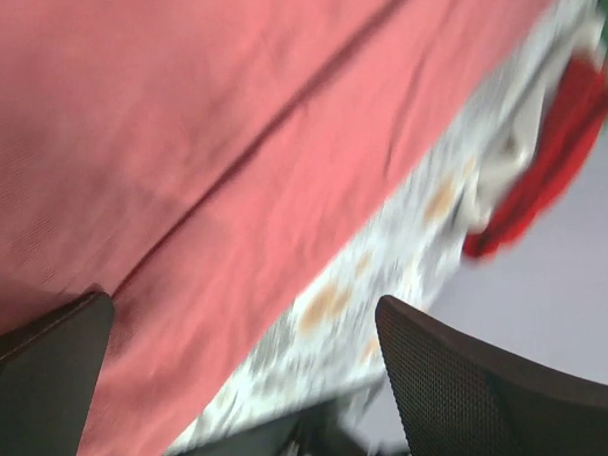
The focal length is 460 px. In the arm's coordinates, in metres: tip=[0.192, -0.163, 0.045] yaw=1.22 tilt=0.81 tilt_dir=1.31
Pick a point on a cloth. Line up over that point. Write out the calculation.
Cloth: at (585, 100)
Where the gripper would land: (175, 252)
Gap right in the picture ≈ 0.419 m
Gap up in the picture ≈ -0.084 m (measured in the arm's xy plane; from this camera angle, the point appears above the landing spot)
Picture right, in the arm's axes = (cos(yaw), sin(yaw)) = (cos(1.22), sin(1.22)) = (0.344, 0.939)
Picture up, in the arm's axes = (-sin(yaw), cos(yaw)) = (-0.939, 0.344)
Move = gap right × picture right + gap up × picture up = 0.419 × (0.344, 0.939) + (-0.084) × (-0.939, 0.344) = (0.223, 0.365) m
Goal = tip + move = (0.192, -0.163) + (0.223, 0.365) = (0.415, 0.202) m
Distance to move = √(0.223² + 0.365²) = 0.428 m
Already lined up (within 0.02 m)? 0.428 ≥ 0.02, so no
